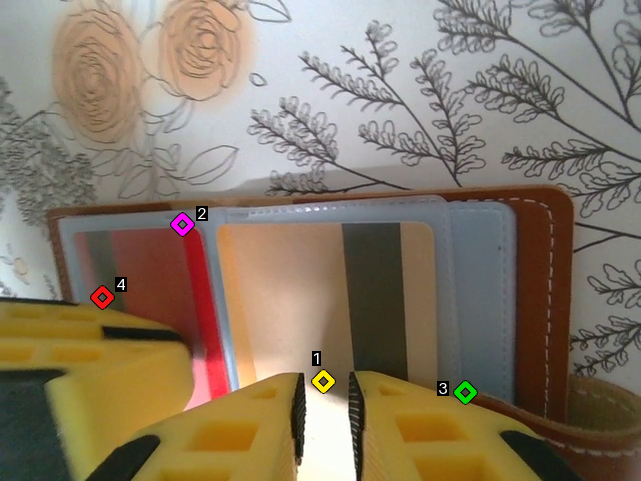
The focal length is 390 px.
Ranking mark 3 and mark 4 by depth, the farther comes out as mark 4.
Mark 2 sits 10.8 centimeters from the camera.
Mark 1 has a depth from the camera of 9.8 centimeters.
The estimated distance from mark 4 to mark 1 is 8.3 centimeters.
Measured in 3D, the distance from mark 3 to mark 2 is 8.2 centimeters.
